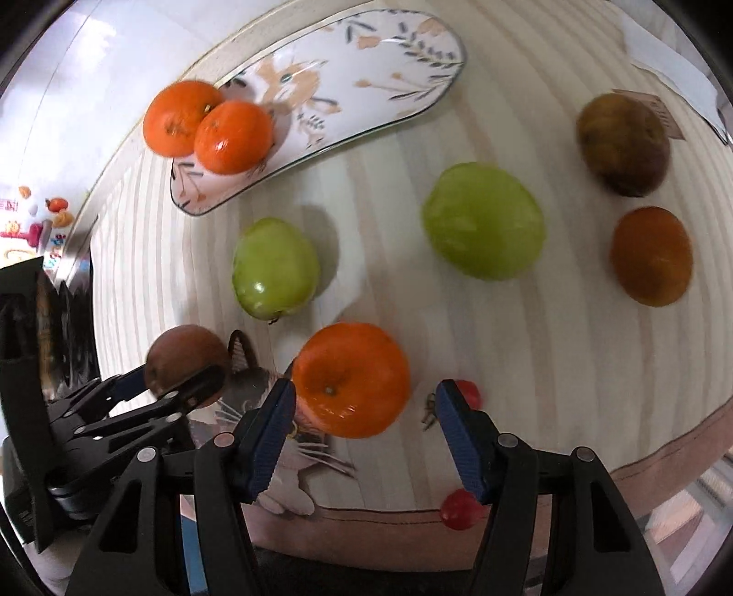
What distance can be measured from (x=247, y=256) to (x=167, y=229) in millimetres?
190

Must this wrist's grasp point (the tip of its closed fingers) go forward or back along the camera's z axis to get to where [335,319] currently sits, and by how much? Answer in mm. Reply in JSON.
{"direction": "forward", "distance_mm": 48}

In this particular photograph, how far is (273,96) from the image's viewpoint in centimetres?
19.0

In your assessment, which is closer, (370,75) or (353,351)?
(353,351)

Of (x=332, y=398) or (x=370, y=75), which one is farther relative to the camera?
(x=370, y=75)

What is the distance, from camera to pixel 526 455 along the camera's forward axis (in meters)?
0.063

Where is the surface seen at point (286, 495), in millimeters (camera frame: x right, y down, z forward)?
(-65, 153, 194)

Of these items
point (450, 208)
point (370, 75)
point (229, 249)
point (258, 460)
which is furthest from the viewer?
point (229, 249)

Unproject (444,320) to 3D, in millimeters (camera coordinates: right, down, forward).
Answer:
(45, 5, 155)

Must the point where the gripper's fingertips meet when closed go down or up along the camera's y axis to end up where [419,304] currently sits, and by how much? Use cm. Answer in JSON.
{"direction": "up", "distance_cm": 4.1}

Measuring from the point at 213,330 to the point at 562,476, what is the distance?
0.246 m

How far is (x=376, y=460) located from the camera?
0.553ft

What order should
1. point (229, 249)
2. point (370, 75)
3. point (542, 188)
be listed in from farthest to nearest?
point (229, 249)
point (370, 75)
point (542, 188)

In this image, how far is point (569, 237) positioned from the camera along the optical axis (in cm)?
12.9

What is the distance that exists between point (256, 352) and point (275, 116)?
0.643 feet

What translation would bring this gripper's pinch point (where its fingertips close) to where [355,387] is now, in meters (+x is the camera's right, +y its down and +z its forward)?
(-0.005, -0.006, -0.016)

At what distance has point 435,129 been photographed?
154 mm

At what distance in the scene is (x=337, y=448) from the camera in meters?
0.178

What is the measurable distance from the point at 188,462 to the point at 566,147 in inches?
9.66

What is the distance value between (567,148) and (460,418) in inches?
6.97

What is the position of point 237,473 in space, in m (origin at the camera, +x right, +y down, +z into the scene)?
(-0.035, 0.044, 0.063)

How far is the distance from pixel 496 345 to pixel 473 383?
2.5 cm

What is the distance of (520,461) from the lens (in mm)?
61

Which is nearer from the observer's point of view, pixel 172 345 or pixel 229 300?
pixel 172 345

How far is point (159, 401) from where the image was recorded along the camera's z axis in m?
0.105

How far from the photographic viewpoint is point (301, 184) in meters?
0.186

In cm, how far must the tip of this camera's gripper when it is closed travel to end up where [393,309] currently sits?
5.4
